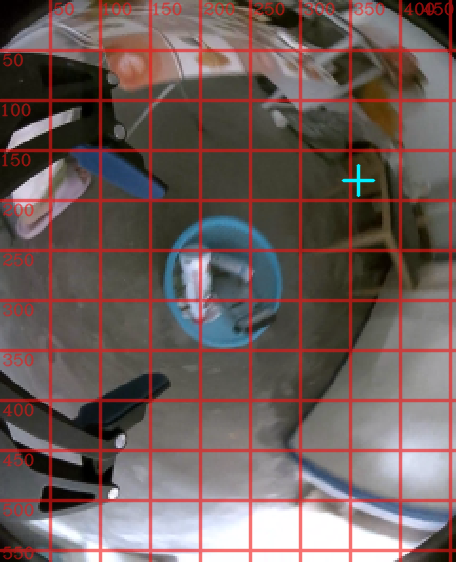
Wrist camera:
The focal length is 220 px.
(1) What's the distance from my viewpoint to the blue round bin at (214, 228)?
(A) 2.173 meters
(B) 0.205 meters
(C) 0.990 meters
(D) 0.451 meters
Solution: D
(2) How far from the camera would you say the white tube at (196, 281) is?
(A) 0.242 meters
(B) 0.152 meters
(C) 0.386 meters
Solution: C
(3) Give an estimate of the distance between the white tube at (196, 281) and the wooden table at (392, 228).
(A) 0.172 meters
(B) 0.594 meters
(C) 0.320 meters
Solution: B
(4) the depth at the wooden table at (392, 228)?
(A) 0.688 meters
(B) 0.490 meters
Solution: B
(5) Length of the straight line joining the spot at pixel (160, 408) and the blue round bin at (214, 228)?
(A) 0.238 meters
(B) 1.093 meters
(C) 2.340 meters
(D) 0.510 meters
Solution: D
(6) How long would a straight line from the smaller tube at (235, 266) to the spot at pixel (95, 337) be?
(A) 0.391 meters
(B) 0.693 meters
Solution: A
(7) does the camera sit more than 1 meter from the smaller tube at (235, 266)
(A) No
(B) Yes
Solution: A
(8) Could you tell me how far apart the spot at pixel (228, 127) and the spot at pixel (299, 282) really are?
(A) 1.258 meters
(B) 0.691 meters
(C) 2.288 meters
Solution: B
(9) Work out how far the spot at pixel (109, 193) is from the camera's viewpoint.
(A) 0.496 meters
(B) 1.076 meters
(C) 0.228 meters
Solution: A
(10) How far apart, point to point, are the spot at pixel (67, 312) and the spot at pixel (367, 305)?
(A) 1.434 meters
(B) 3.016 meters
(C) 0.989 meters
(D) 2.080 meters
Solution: A
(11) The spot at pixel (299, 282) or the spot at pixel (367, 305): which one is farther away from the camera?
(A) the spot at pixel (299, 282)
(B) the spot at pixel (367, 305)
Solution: B
